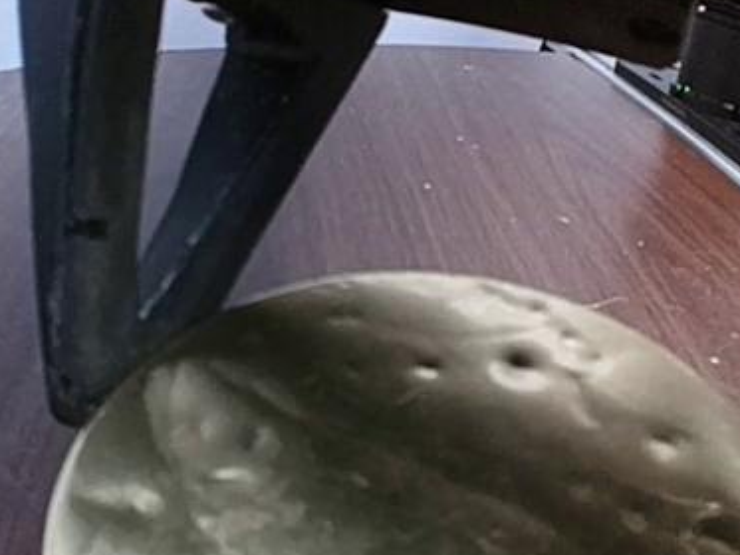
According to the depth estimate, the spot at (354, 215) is twenty-five centimetres from the camera.
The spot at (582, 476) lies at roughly seven centimetres from the camera.
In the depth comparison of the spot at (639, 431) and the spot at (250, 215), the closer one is the spot at (639, 431).
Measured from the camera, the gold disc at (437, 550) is six centimetres away.
